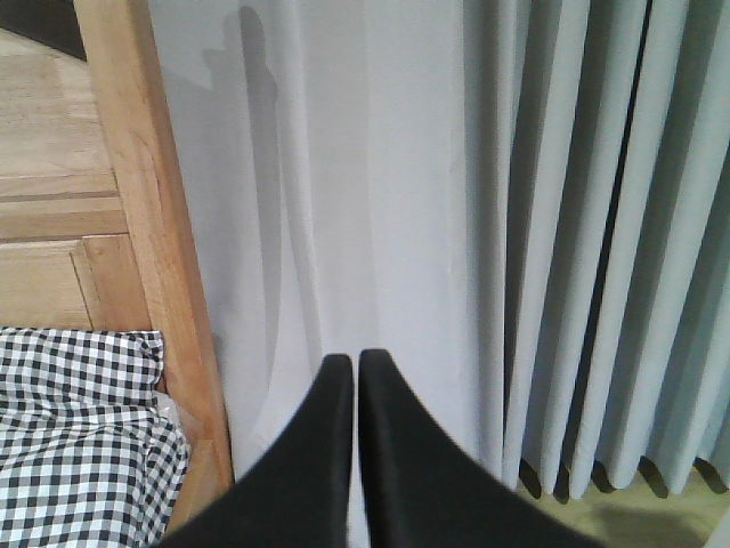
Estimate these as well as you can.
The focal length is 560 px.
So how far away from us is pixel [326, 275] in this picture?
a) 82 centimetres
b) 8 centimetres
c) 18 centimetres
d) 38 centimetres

a

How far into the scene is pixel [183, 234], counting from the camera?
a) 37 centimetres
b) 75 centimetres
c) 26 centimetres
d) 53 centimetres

b

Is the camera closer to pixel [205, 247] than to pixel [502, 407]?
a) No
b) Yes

b

